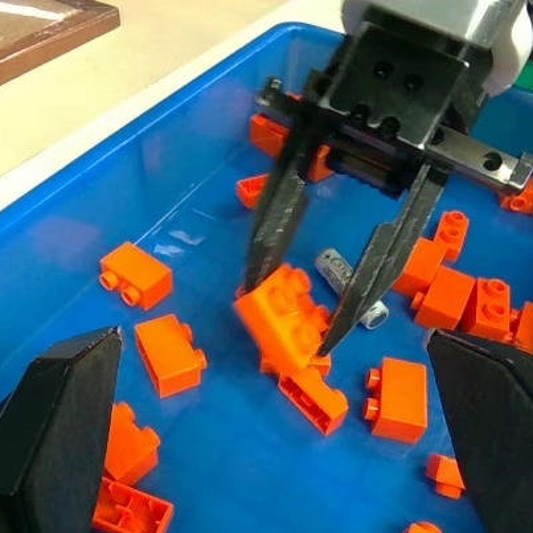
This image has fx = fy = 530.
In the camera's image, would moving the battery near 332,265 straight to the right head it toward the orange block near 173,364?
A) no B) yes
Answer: A
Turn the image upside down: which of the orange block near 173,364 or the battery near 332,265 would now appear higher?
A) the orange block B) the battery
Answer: A
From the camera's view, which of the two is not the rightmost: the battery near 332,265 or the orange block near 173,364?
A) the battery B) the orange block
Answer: B
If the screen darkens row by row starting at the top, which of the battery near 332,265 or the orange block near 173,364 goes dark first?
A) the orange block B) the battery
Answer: B
